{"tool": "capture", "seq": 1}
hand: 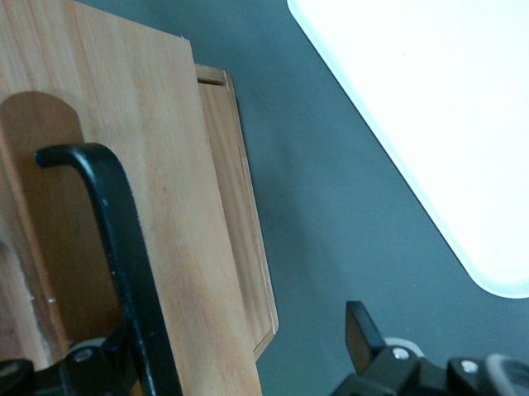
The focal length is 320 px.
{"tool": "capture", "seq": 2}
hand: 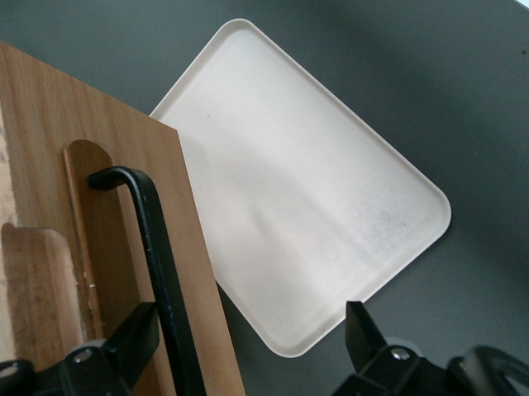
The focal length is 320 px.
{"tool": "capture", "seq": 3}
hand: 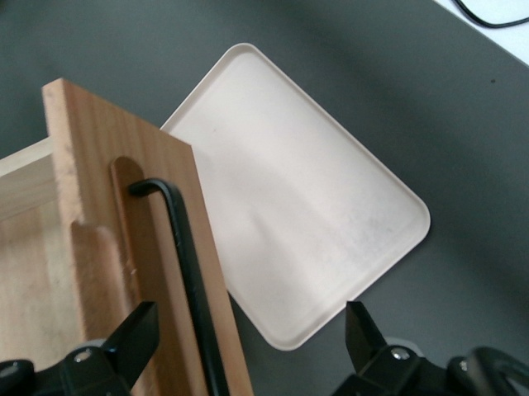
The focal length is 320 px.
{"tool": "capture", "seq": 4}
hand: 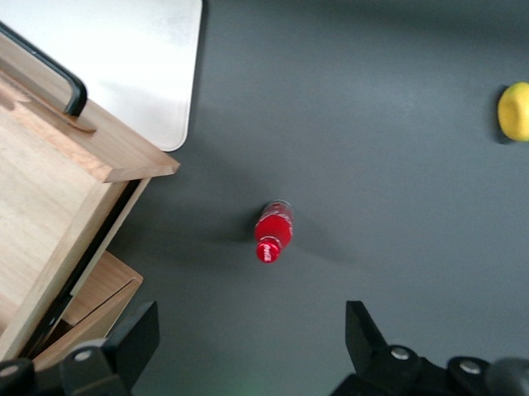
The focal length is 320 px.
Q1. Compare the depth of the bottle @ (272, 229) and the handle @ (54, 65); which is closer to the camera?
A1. the handle

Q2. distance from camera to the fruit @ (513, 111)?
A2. around 46.1 cm

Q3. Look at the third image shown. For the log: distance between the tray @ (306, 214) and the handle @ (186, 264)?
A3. around 26.8 cm

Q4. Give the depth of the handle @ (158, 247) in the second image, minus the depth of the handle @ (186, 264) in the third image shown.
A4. -3.4 cm

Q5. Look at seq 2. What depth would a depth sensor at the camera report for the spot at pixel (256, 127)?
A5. around 41.9 cm

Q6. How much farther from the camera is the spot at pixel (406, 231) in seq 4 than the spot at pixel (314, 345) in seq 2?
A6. 16.5 cm

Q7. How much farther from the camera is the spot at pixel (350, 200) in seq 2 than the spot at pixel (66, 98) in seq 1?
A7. 23.4 cm

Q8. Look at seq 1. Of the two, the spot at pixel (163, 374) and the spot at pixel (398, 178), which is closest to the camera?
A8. the spot at pixel (163, 374)

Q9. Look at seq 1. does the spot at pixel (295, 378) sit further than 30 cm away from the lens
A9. yes

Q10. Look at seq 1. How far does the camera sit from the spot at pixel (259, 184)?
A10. around 40.2 cm

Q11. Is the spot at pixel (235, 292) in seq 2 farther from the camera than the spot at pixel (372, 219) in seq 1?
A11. yes

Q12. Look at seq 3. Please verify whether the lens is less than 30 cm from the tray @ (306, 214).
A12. no

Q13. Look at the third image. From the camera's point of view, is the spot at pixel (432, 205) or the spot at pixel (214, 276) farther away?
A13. the spot at pixel (432, 205)

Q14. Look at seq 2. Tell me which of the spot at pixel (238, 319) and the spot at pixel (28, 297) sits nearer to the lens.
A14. the spot at pixel (28, 297)

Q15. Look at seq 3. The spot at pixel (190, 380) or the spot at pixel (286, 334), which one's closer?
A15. the spot at pixel (190, 380)

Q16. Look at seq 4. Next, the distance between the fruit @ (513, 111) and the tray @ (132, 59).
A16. around 60.0 cm

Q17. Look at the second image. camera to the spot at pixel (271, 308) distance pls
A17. around 39.7 cm

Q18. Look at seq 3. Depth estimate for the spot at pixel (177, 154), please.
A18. around 29.2 cm

